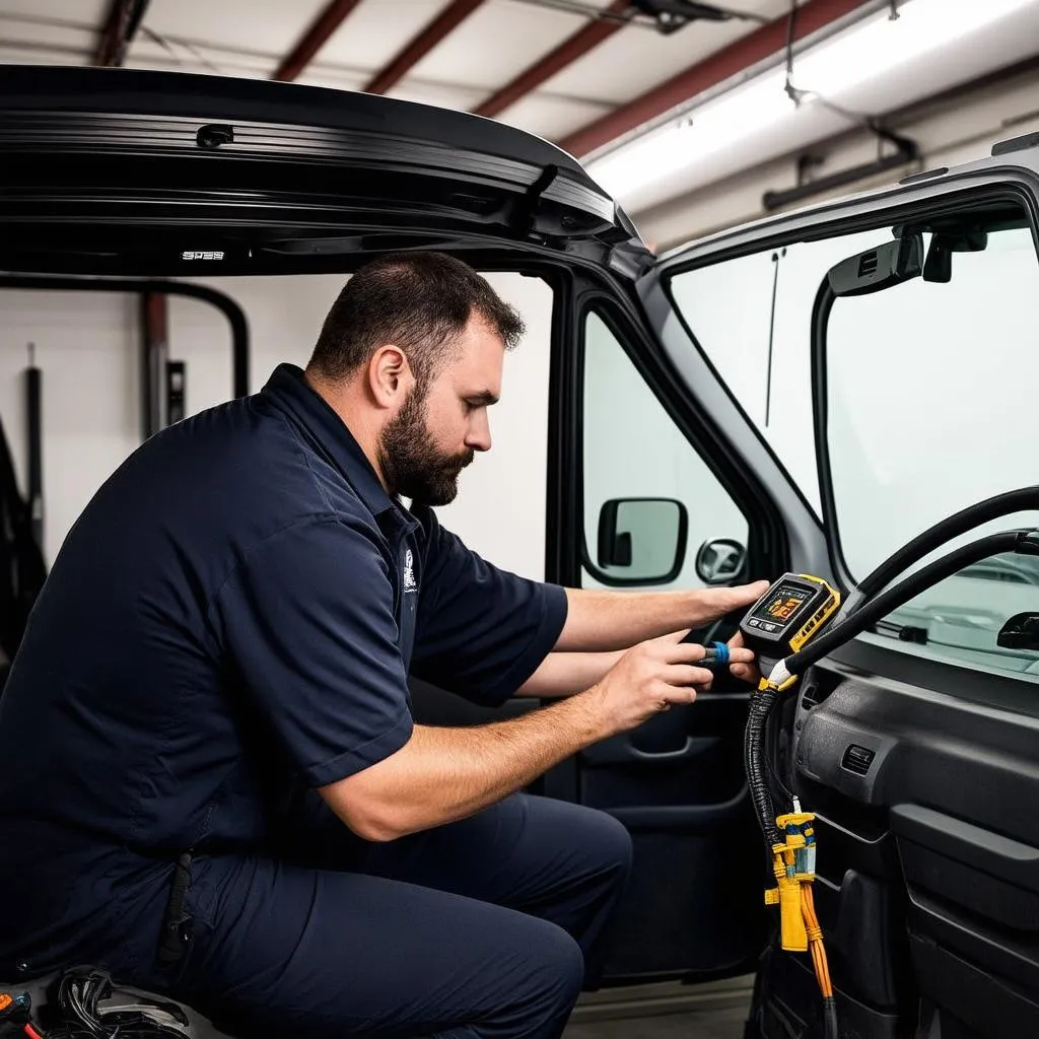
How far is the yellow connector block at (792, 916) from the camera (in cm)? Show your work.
Edge pixels: (790, 883), (795, 952)
Real size ≈ 9.6 cm
Apparent size = √((795 − 790)² + (952 − 883)²) = 69 px
Focal length ≈ 1210 px
Depth = focal length × real size ÷ apparent size = 1210 × 9.6 ÷ 69 = 168.3 cm
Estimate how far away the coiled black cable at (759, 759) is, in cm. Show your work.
Edge pixels: (764, 689), (768, 848)
Real size ≈ 22.9 cm
Apparent size = √((768 − 764)² + (848 − 689)²) = 159 px
Depth = focal length × real size ÷ apparent size = 1210 × 22.9 ÷ 159 = 174.3 cm
